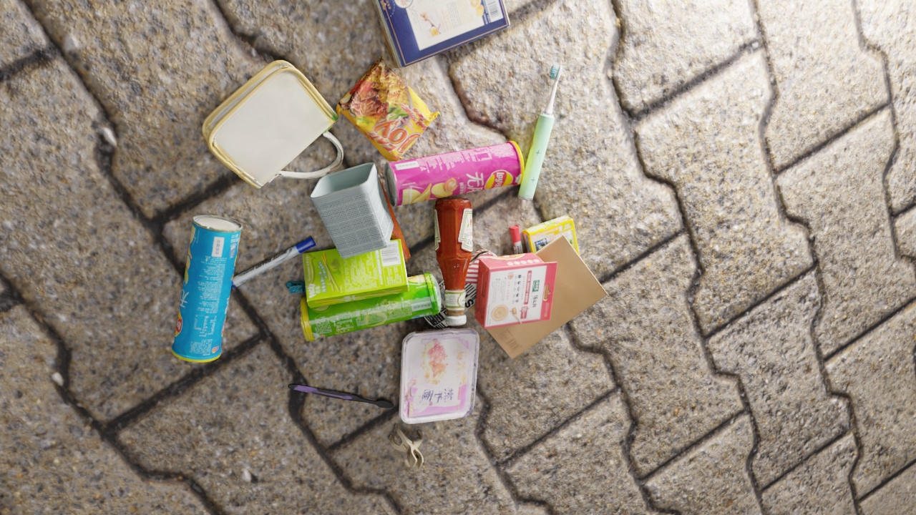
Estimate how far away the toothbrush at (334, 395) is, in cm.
113.6
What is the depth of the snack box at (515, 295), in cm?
110.5
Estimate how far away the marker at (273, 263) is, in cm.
101.8
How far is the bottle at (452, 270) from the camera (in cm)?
106.4
